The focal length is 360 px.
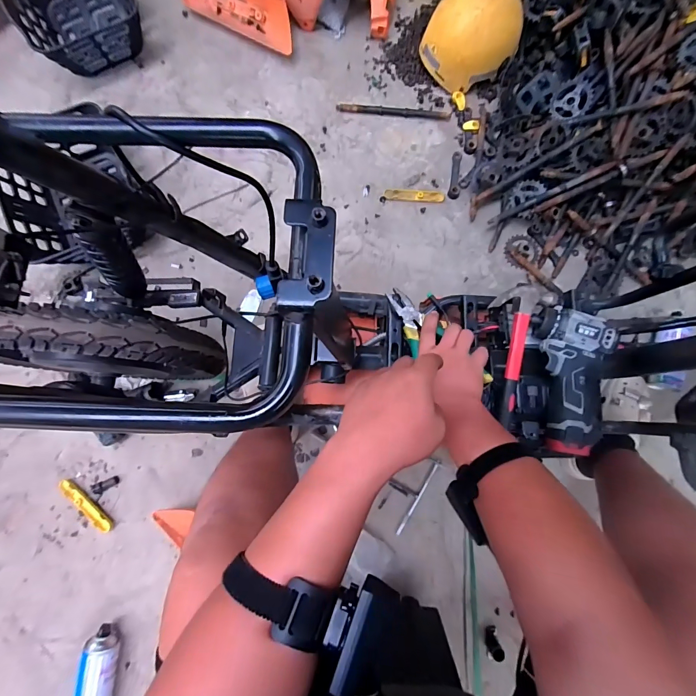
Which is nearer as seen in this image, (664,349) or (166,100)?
(664,349)

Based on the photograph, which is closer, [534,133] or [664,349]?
[664,349]

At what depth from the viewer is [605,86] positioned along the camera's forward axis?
834 millimetres

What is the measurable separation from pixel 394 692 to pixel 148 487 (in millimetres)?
672

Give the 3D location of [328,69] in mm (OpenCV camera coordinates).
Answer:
(-54, -773, 994)

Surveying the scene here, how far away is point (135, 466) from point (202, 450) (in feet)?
0.523

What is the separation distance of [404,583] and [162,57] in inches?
59.72

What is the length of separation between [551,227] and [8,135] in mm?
994

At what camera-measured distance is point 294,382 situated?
8.83 inches

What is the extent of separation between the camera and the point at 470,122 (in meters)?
0.961

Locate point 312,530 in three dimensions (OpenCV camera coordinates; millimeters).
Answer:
(-25, 130, 254)

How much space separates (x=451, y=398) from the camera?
1.453ft

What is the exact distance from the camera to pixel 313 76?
993 mm

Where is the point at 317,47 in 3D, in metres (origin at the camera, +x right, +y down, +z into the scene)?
(-0.087, -0.847, 1.009)

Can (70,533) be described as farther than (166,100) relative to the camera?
No

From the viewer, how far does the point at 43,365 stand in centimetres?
59.4

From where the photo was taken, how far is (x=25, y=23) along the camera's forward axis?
2.992 ft

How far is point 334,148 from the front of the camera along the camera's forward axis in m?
0.957

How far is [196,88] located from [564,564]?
4.198 ft

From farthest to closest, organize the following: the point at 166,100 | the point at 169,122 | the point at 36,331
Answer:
1. the point at 166,100
2. the point at 36,331
3. the point at 169,122

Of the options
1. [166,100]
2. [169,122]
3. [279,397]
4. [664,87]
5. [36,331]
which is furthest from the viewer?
[166,100]

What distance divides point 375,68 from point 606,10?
0.534m

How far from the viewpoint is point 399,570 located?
81.5 cm
